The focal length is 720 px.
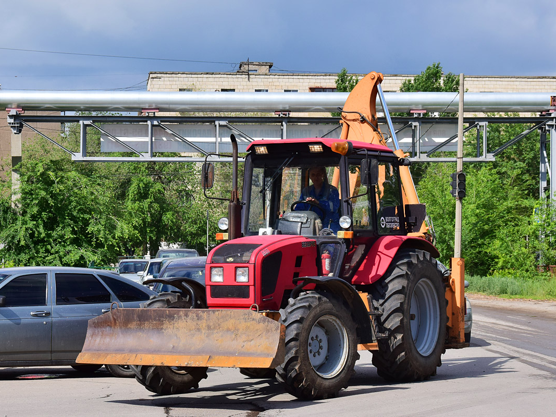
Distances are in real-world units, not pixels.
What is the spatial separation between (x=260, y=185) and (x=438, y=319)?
124 inches

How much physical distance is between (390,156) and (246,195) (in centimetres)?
220

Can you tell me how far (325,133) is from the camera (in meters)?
25.9

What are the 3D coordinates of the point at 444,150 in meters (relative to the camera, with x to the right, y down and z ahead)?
(6.29, -2.17, 27.12)

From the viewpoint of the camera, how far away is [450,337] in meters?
10.5

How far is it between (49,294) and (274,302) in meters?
3.93

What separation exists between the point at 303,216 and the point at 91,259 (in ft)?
45.3

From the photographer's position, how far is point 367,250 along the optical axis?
9.49m

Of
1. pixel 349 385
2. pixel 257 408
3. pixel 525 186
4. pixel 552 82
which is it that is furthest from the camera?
pixel 552 82

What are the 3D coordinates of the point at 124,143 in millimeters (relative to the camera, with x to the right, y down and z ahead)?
(-5573, -2352, 25919)

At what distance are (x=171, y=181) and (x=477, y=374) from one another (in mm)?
48339

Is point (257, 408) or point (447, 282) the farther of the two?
point (447, 282)

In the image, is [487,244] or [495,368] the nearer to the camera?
[495,368]

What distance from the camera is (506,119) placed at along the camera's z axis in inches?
1065

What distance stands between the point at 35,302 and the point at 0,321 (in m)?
0.57

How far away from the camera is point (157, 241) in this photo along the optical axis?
53.4 metres

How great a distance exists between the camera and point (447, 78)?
4830 cm

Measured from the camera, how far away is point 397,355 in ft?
29.7

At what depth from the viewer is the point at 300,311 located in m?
7.78

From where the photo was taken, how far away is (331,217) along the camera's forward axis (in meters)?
9.27

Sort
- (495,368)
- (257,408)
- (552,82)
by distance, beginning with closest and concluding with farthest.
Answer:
(257,408) < (495,368) < (552,82)

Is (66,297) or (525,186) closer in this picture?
(66,297)

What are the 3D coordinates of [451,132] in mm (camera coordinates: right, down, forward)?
(6524, -2879, 27112)
